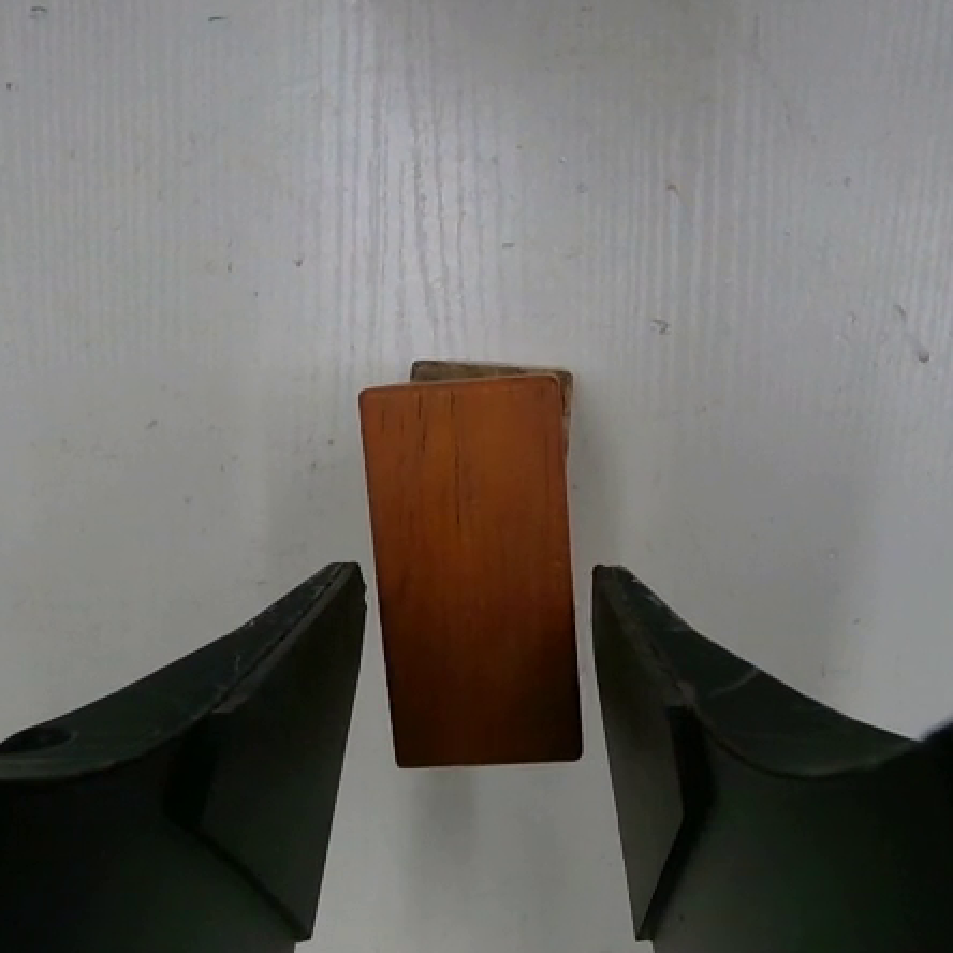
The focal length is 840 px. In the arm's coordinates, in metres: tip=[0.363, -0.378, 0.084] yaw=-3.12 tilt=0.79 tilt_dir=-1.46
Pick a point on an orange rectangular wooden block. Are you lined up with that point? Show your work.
Orange rectangular wooden block: at (462, 453)
Going straight down, the gripper lands at: (471, 584)
Error right in the picture ≈ 0.003 m
Error up in the picture ≈ 0.024 m
Picture right, in the arm's axes = (cos(yaw), sin(yaw)) = (cos(-3.12), sin(-3.12)) = (-1.000, -0.022)
Picture up, in the arm's axes = (-sin(yaw), cos(yaw)) = (0.022, -1.000)
Move = error right · picture right + error up · picture up = 0.003 · (-1.000, -0.022) + 0.024 · (0.022, -1.000) = (-0.002, -0.024) m
Goal = tip + move = (0.363, -0.378) + (-0.002, -0.024) = (0.361, -0.402) m
Distance to move = √((-0.002)² + (-0.024)²) = 0.024 m
Lined up (within 0.02 m)? 0.024 ≥ 0.02, so no
